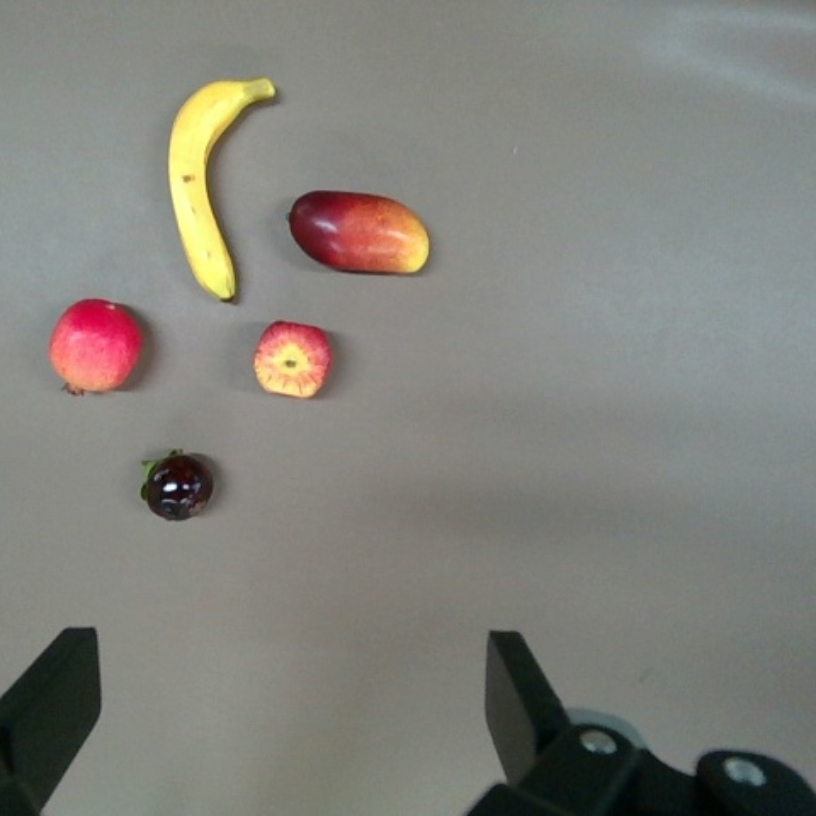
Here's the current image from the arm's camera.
[request] If you cropped rows off the top of the photo one at a time, which of the banana or the plain red round fruit at (96, 340) would disappear first?
[reply] the banana
[request] If we cropped this photo down to only its right half, would the banana still be in it?
[reply] no
